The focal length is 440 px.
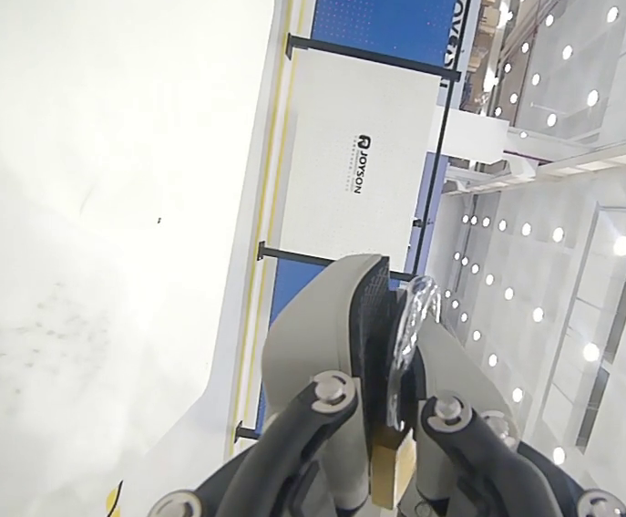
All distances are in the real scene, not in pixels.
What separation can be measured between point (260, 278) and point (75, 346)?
317.8 cm

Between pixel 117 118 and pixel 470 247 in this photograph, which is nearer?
pixel 117 118

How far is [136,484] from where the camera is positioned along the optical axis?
7.341 ft

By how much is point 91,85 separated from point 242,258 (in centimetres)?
288.3

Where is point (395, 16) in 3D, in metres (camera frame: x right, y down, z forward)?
(0.543, -1.607, 2.972)

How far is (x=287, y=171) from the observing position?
10.944 ft

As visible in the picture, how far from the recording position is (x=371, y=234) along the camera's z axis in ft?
10.892

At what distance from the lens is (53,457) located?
1.177ft

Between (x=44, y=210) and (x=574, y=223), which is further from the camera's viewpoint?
(x=574, y=223)

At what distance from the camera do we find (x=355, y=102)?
3.144 metres

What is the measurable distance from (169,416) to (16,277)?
0.359m

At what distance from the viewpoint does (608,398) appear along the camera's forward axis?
7.887 metres

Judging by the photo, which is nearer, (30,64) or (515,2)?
(30,64)

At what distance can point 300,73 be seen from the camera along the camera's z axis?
3.185m

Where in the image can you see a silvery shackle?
[416,317]

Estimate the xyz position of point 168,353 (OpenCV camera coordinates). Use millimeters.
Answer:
(-171, 114, 548)

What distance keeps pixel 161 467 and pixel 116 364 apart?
2.443m

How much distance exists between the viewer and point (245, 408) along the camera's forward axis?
12.378 feet
